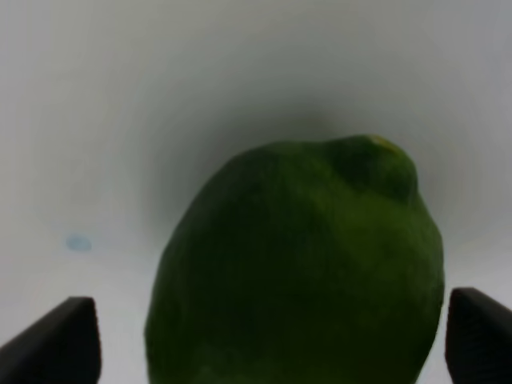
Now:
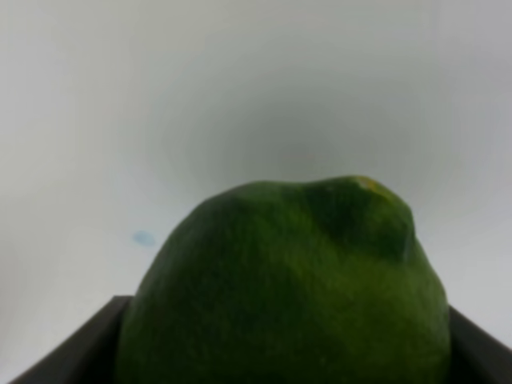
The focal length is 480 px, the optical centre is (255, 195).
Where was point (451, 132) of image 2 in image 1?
[428, 42]
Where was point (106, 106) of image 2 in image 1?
[18, 103]
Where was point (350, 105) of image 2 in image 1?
[296, 37]
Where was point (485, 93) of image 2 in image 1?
out of view
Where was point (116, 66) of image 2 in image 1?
[15, 54]
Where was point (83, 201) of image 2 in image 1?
[25, 218]
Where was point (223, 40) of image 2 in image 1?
out of view
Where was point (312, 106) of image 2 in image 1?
[250, 49]
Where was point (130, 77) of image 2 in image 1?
[33, 63]
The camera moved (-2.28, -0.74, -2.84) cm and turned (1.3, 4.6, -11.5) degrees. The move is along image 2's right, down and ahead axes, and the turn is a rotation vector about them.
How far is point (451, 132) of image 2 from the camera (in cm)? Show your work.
Match in image 1: (428, 42)
Lens distortion: small
Corrected for the turn = (428, 42) rotated by (-1.3, -4.6, 11.5) degrees = (410, 90)
Parallax in y = 90 - 132 = -42 px
Pixels from centre = 90 - 195 = -105 px
Depth = (focal length * move down - pixels from centre * move ahead) / parallax = (480 * (-0.74) - (-105) * (-2.84)) / (-42) = (-355.2 - 298.2) / (-42) = -653.4 / (-42) = 15.6 cm
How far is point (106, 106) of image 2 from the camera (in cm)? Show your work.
Match in image 1: (18, 103)
Lens distortion: small
Corrected for the turn = (18, 103) rotated by (-1.3, -4.6, 11.5) degrees = (-7, 60)
Parallax in x = -7 - 106 = -113 px
Pixels from centre = -7 - 255 = -262 px
Depth = (focal length * move right - pixels from centre * move ahead) / parallax = (480 * (-2.28) - (-262) * (-2.84)) / (-113) = (-1094.4 - 744.08) / (-113) = -1838.48 / (-113) = 16.3 cm
